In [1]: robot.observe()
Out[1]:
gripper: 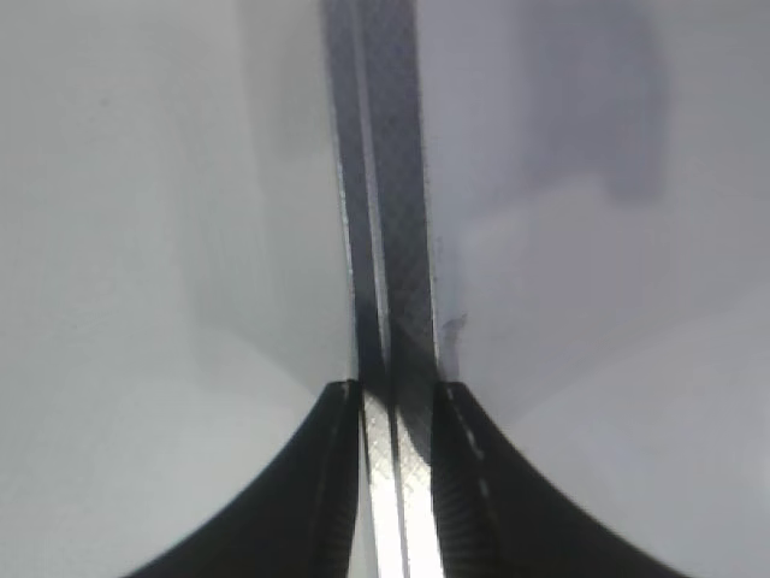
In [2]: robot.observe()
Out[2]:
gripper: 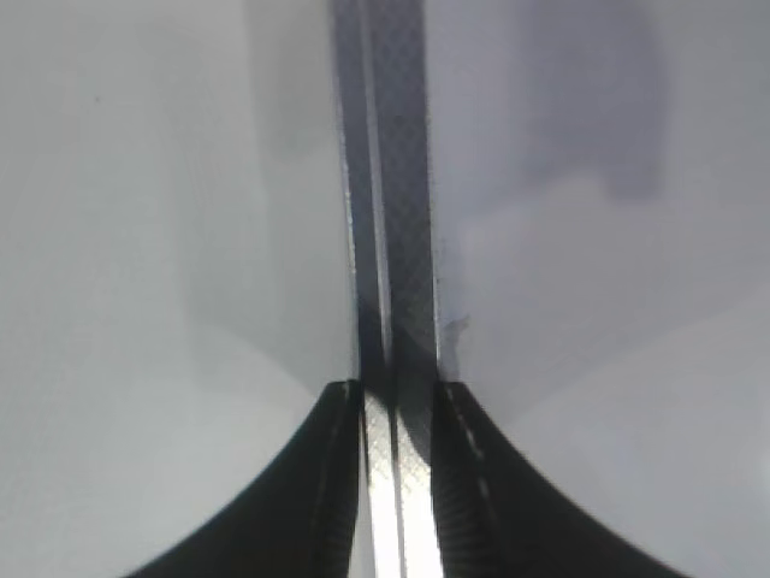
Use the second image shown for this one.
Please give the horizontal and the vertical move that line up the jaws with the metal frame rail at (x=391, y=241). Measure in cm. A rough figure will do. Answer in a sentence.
The planar move that aligns the end effector with the metal frame rail at (x=391, y=241) is 0 centimeters left and 3 centimeters up.

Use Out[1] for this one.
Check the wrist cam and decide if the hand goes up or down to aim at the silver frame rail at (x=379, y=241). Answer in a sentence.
To face the silver frame rail at (x=379, y=241) head-on, the arm should shift in its camera frame up.

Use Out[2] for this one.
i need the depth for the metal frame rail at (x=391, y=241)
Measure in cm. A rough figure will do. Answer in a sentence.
From where the picture was taken, the metal frame rail at (x=391, y=241) is about 12 centimeters away.

